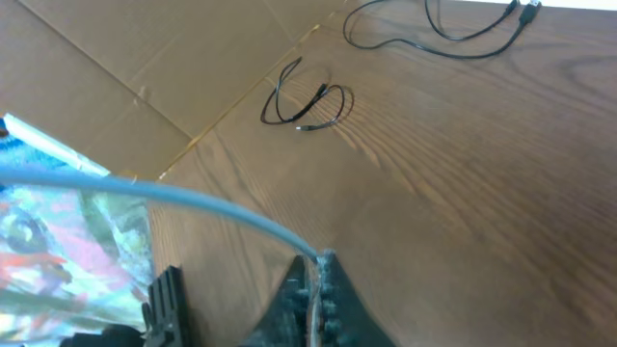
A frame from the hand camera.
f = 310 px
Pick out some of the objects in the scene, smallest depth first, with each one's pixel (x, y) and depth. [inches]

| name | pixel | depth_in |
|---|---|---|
| black cable | [324, 89] | 26.0 |
| cardboard box | [126, 85] | 28.4 |

